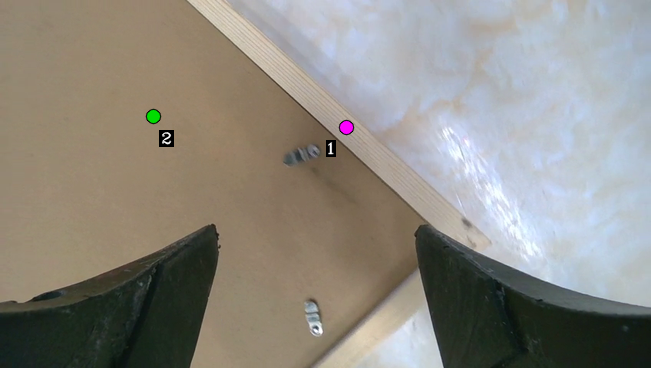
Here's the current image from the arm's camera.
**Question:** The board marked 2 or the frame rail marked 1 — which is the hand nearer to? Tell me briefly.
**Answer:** The nearer one: the frame rail.

